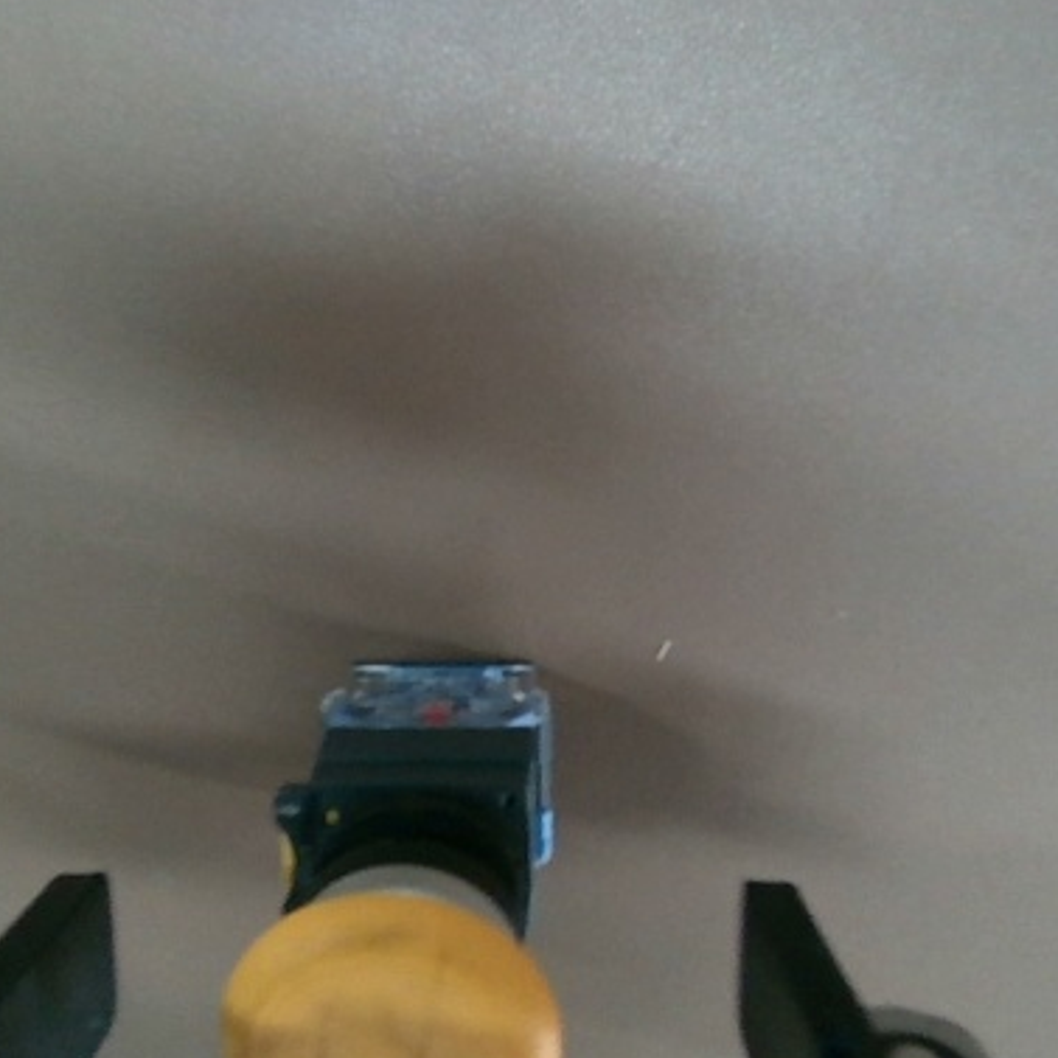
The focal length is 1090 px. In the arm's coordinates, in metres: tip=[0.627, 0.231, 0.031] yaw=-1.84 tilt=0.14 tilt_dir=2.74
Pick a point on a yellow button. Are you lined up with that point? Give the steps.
Yellow button: pixel (394, 1053)
Where the gripper would land: (437, 910)
Gap right in the picture ~ -0.002 m
Gap up in the picture ~ 0.011 m (measured parallel to the ground, though from here the point appears below the landing spot)
Picture right, in the arm's axes = (cos(yaw), sin(yaw)) = (cos(-1.84), sin(-1.84)) = (-0.266, -0.964)
Picture up, in the arm's axes = (-sin(yaw), cos(yaw)) = (0.964, -0.266)
Move = gap right * picture right + gap up * picture up = -0.002 * (-0.266, -0.964) + 0.011 * (0.964, -0.266) = (0.011, -0.001) m
New position = tip + move = (0.627, 0.231) + (0.011, -0.001) = (0.638, 0.230) m
Distance to move = sqrt(0.011**2 + (-0.001)**2) = 0.011 m
Lined up (within 0.02 m)? 0.011 < 0.02, so yes
